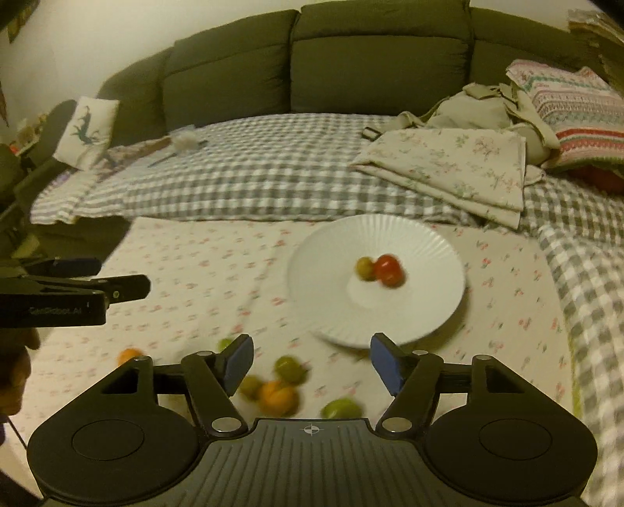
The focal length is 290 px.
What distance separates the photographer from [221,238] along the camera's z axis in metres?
0.48

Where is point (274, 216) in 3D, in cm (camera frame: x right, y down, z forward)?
(-6.5, -9.0, 48.0)

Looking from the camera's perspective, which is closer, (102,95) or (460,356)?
(460,356)

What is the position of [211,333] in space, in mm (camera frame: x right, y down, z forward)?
(-127, 79, 341)

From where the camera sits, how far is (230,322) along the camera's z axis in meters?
0.35

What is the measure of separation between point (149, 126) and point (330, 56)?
81.6cm

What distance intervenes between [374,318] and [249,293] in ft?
0.55

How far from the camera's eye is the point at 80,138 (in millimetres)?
949

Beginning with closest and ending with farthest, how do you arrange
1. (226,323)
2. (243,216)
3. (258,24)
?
(226,323) < (243,216) < (258,24)

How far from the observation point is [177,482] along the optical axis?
0.04 metres

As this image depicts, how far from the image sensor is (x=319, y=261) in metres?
0.37

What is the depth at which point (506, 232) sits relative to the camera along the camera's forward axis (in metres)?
0.36

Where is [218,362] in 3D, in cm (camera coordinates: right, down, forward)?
(-3.2, 3.1, 9.2)

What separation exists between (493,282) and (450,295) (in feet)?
0.27

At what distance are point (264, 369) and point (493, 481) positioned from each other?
285 mm

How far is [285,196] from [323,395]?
0.33 metres

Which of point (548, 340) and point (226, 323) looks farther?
point (226, 323)

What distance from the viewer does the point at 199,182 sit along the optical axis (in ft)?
1.76

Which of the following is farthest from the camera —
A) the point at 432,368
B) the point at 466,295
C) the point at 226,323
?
the point at 226,323

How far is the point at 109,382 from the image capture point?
6.4 centimetres

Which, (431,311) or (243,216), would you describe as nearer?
(431,311)

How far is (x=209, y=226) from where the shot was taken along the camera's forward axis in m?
0.51

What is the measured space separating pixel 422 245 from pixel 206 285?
306 millimetres
